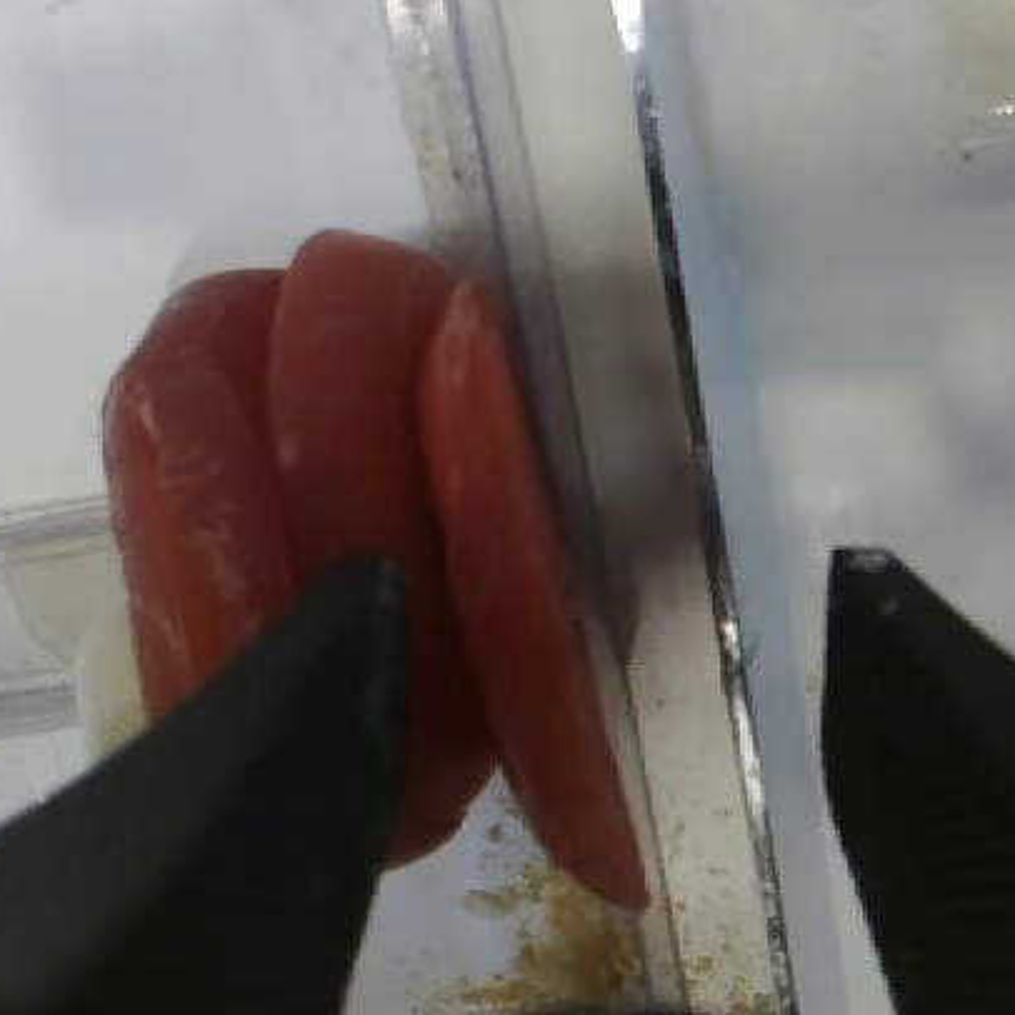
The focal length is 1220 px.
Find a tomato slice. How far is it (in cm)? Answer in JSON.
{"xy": [508, 563], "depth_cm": 13.6}
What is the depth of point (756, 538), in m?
0.191
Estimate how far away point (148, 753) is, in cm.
8.1
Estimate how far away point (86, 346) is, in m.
0.193
